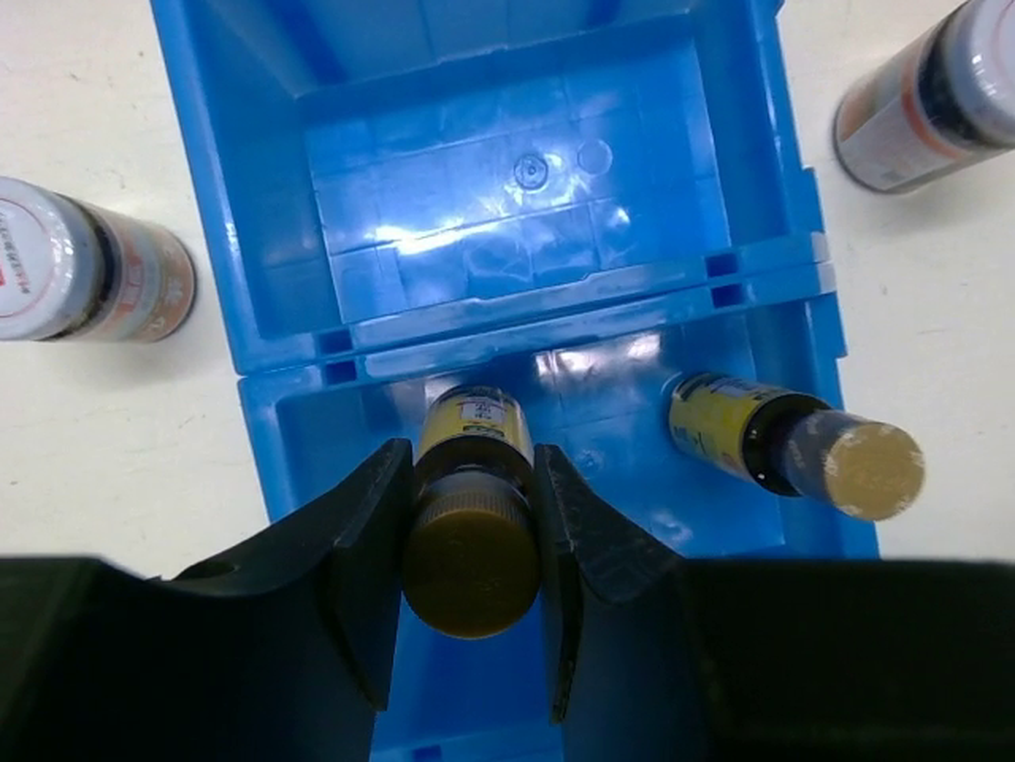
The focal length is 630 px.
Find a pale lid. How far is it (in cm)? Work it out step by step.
Location: (48, 242)
Opposite edges: (49, 194), (49, 335)
Span in pixels = 335 - 194 = 141 px
Physical span ≈ 5.3 cm
Distance from the camera = focal length · physical span / span in pixels = 630 · 5.3 / 141 = 23.7 cm
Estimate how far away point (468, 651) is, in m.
0.29
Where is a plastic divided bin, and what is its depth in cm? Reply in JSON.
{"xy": [421, 170], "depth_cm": 31.8}
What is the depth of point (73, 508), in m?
0.33
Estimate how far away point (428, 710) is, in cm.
24.3
